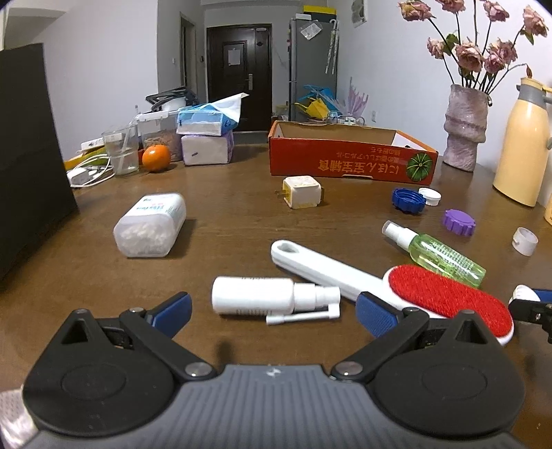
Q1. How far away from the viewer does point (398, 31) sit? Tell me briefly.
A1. Point (398, 31) lies at roughly 1135 millimetres from the camera.

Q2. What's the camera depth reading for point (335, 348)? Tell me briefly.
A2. Along the camera's viewing axis, point (335, 348) is 169 millimetres out.

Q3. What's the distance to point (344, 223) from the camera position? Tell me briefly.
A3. The depth of point (344, 223) is 318 millimetres.

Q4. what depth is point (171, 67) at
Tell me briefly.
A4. The depth of point (171, 67) is 2507 millimetres.

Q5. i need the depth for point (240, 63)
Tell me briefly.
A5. In this image, the depth of point (240, 63) is roughly 3895 millimetres.

